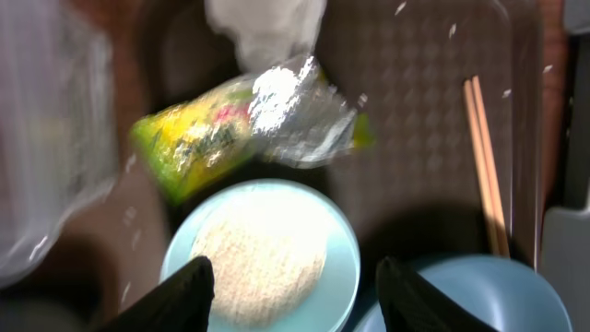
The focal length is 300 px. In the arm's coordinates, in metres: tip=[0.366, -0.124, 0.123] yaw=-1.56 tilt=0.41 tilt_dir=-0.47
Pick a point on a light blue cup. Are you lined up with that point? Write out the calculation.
Light blue cup: pixel (320, 316)
Going straight down, the gripper lands at: (264, 203)
Offset right in the picture ≈ 0.036 m
Offset up in the picture ≈ -0.075 m
Picture right, in the arm's axes = (cos(yaw), sin(yaw)) = (cos(-1.56), sin(-1.56)) = (0.011, -1.000)
Picture up, in the arm's axes = (-sin(yaw), cos(yaw)) = (1.000, 0.011)
Move = offset right × picture right + offset up × picture up = 0.036 × (0.011, -1.000) + (-0.075) × (1.000, 0.011) = (-0.075, -0.037) m
Goal = tip + move = (0.366, -0.124) + (-0.075, -0.037) = (0.291, -0.161) m
Length of the move = √((-0.075)² + (-0.037)²) = 0.084 m
Lined up (within 0.02 m)? 0.084 ≥ 0.02, so no
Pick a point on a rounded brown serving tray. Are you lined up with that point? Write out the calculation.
Rounded brown serving tray: pixel (400, 51)
Going straight down, the gripper lands at: (264, 203)
Offset right in the picture ≈ 0.105 m
Offset up in the picture ≈ 0.110 m
Picture right, in the arm's axes = (cos(yaw), sin(yaw)) = (cos(-1.56), sin(-1.56)) = (0.011, -1.000)
Picture up, in the arm's axes = (-sin(yaw), cos(yaw)) = (1.000, 0.011)
Move = offset right × picture right + offset up × picture up = 0.105 × (0.011, -1.000) + 0.110 × (1.000, 0.011) = (0.111, -0.104) m
Goal = tip + move = (0.366, -0.124) + (0.111, -0.104) = (0.477, -0.228) m
Length of the move = √(0.111² + (-0.104)²) = 0.152 m
Lined up (within 0.02 m)? 0.152 ≥ 0.02, so no
